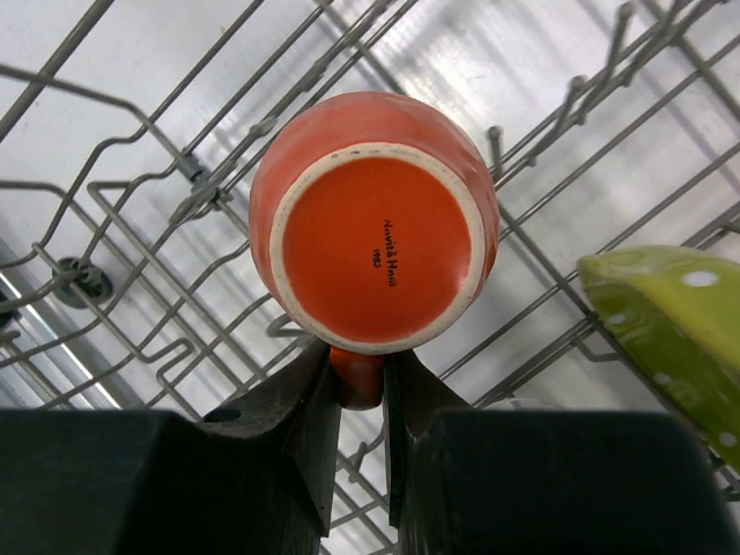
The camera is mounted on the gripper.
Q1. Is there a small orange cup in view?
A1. Yes

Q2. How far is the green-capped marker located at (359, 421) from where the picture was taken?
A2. Can't see any green-capped marker

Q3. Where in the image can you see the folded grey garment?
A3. Not in the image

